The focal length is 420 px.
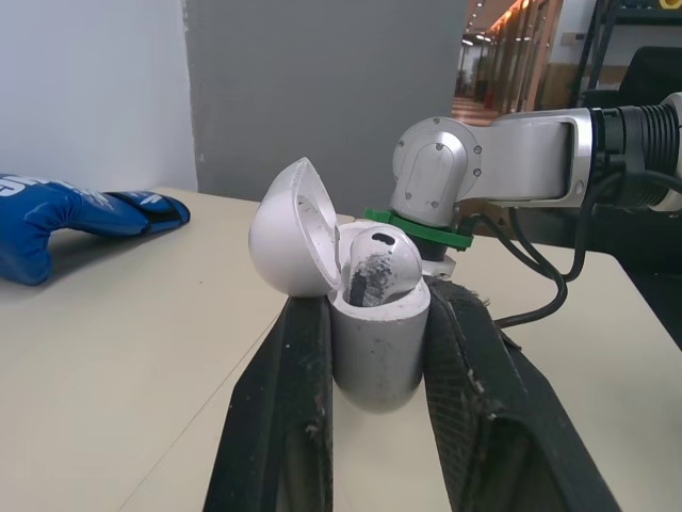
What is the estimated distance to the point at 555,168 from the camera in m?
0.248

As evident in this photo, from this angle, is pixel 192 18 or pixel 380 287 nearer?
pixel 380 287

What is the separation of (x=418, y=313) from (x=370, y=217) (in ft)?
0.705

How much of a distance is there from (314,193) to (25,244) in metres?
0.432

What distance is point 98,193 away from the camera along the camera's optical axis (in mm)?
512

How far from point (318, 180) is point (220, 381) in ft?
0.909

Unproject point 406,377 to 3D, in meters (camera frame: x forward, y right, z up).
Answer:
(0.081, 0.012, -0.023)

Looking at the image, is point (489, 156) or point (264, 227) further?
point (489, 156)

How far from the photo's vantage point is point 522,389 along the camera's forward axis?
62 mm

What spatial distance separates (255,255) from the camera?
77 mm

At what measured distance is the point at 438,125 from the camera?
0.259 m

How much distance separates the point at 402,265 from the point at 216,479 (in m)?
0.050

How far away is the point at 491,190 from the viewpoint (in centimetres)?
25.3

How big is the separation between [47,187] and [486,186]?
0.430 meters

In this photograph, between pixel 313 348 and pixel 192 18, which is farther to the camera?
pixel 192 18

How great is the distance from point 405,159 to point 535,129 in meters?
0.078

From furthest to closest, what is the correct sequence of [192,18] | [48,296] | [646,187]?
1. [192,18]
2. [48,296]
3. [646,187]

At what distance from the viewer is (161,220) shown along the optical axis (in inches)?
22.68

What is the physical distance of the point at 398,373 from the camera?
0.080 m

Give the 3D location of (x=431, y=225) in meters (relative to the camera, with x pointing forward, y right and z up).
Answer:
(0.273, 0.057, 0.021)

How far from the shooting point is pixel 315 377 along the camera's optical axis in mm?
63

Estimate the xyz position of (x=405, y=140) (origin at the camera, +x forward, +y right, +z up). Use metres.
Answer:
(0.269, 0.040, 0.075)

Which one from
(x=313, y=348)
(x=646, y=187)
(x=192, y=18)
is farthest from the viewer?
(x=192, y=18)
